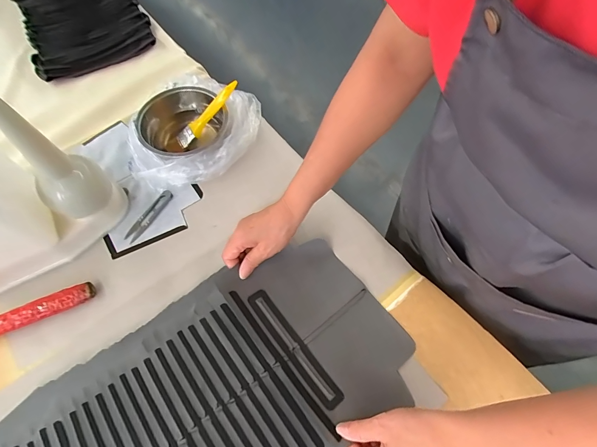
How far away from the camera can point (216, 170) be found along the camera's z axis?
21.62 inches

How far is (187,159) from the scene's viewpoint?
20.69 inches

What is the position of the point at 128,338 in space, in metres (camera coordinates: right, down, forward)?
(-0.234, 0.159, 0.461)

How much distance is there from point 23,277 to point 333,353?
463 millimetres

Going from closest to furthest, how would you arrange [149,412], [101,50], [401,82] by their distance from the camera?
[401,82]
[149,412]
[101,50]

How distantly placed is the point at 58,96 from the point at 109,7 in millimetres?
247

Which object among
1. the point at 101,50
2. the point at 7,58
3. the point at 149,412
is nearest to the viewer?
the point at 149,412

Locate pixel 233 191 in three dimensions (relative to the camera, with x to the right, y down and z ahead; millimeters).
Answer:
(-114, -57, 591)

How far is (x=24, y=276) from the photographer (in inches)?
19.34

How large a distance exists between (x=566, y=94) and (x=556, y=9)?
4.8 centimetres

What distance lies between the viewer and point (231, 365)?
446mm

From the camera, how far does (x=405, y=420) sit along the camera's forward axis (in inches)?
13.29

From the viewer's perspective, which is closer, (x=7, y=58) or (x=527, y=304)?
(x=527, y=304)

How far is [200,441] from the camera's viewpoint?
0.403 meters

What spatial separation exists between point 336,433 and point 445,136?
355 millimetres

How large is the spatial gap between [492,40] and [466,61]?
28mm

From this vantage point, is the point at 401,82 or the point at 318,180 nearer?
the point at 401,82

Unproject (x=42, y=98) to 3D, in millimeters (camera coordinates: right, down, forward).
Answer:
(-501, -245, 654)

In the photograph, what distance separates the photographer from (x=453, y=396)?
429mm

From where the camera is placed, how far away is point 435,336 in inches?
18.19

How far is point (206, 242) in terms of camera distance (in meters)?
0.537

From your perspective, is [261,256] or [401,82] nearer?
[401,82]

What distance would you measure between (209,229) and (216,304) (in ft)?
0.409
